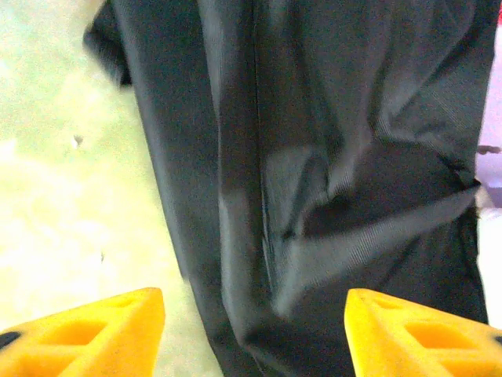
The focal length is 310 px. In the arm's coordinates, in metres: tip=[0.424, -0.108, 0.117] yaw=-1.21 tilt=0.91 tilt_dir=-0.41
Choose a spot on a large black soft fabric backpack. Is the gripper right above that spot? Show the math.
Large black soft fabric backpack: pixel (312, 126)
Where the gripper would land: (135, 253)
Offset right in the image ≈ 0.061 m
Offset up in the image ≈ 0.068 m
Image right, in the arm's axes = (cos(yaw), sin(yaw)) = (cos(-1.21), sin(-1.21)) = (0.353, -0.936)
Image up, in the arm's axes = (-sin(yaw), cos(yaw)) = (0.936, 0.353)
Move = offset right × image right + offset up × image up = 0.061 × (0.353, -0.936) + 0.068 × (0.936, 0.353) = (0.085, -0.033) m
New position = tip + move = (0.424, -0.108) + (0.085, -0.033) = (0.509, -0.141) m
Length of the move = √(0.085² + (-0.033)²) = 0.091 m
Lined up (within 0.02 m)? 0.091 ≥ 0.02, so no
